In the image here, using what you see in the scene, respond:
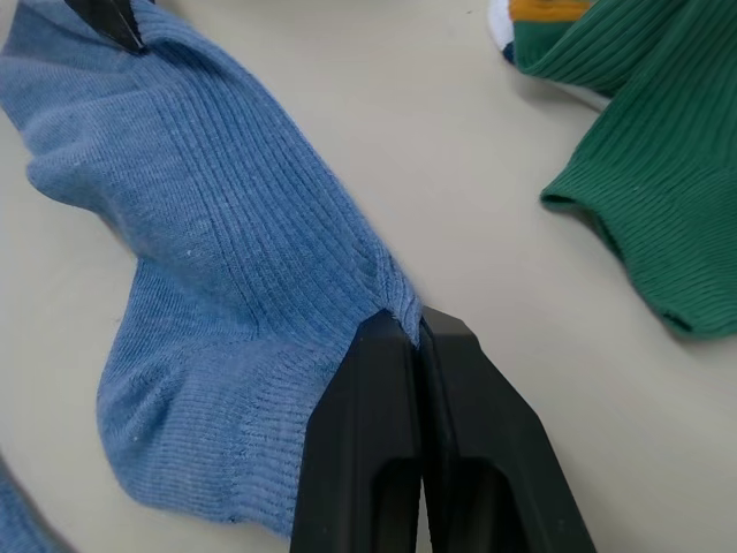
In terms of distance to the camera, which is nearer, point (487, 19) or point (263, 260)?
point (263, 260)

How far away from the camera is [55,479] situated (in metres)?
0.109

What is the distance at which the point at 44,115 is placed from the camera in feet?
0.490

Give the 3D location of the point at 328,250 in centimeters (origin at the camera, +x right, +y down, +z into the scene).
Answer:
(-1.0, -0.6, 11.5)

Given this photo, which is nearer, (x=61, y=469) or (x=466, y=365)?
(x=466, y=365)

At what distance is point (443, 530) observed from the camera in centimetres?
6.3

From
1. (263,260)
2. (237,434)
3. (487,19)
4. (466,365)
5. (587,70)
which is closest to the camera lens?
(466,365)

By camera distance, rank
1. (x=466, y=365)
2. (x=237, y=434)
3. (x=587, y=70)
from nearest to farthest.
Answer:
(x=466, y=365) < (x=237, y=434) < (x=587, y=70)

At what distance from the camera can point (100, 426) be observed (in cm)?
11.1

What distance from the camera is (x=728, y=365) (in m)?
0.118

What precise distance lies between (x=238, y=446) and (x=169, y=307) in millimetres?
49

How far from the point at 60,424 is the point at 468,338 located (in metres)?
0.107

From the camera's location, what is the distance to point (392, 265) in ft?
0.354

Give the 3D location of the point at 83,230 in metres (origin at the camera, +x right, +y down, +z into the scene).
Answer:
(-0.087, -0.013, 0.137)

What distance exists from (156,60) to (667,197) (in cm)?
16.9

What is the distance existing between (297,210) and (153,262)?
0.045 metres

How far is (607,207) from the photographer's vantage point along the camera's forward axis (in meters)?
0.127

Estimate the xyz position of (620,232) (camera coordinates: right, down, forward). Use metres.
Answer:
(0.071, -0.012, 0.125)

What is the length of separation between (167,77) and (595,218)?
0.471ft

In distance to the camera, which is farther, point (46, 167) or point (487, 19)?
point (487, 19)

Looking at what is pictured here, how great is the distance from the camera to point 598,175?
134mm

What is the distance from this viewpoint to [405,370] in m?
0.070

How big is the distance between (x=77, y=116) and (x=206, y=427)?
0.111 m
